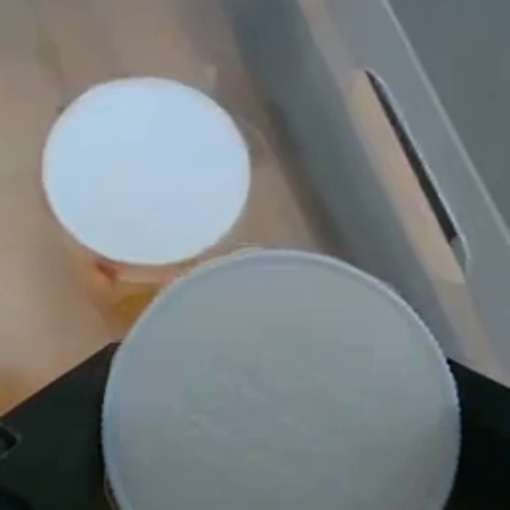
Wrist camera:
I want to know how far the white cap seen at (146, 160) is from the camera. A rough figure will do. around 6 inches
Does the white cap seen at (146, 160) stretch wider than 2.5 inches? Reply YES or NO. NO
